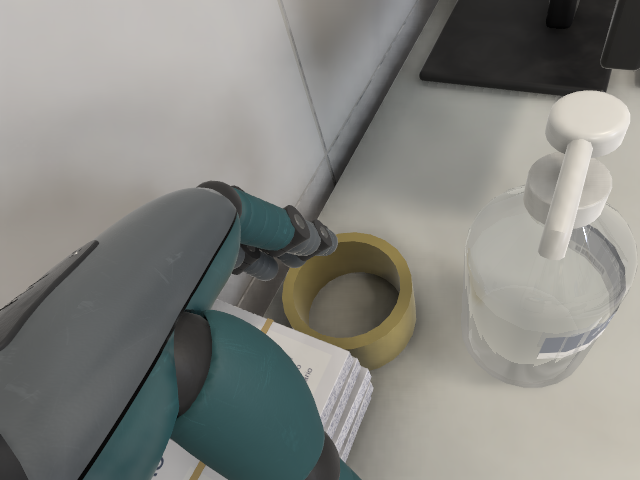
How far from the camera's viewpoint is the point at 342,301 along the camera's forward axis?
37.0cm

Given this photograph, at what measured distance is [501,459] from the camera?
285 mm

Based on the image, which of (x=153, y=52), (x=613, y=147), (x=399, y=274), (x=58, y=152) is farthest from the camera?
(x=399, y=274)

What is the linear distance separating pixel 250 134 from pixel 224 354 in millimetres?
251

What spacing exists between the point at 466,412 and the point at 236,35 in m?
0.282

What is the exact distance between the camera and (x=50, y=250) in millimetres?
214

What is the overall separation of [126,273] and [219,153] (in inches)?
8.60

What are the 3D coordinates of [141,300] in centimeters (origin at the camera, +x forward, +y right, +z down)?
(9.0, -3.5, 1.2)

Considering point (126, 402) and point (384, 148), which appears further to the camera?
point (384, 148)

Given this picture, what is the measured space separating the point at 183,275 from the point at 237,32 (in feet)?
0.759

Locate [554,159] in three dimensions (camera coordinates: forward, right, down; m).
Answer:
(0.200, 0.101, -0.035)

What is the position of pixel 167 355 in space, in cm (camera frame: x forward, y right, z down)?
(8.8, -2.9, 2.2)

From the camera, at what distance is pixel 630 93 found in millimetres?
422

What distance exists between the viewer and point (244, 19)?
29.0 centimetres

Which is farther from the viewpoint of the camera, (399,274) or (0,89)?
(399,274)

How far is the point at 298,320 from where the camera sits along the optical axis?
31.8cm

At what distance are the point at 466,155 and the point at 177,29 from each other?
0.910 feet

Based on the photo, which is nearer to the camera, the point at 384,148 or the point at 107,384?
the point at 107,384

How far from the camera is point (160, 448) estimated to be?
0.082m

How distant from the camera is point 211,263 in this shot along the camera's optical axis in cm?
11.2

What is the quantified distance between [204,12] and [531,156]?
0.295m

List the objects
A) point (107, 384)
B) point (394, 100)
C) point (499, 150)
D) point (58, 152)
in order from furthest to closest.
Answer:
point (394, 100)
point (499, 150)
point (58, 152)
point (107, 384)

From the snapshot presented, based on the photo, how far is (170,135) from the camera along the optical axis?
10.26 inches
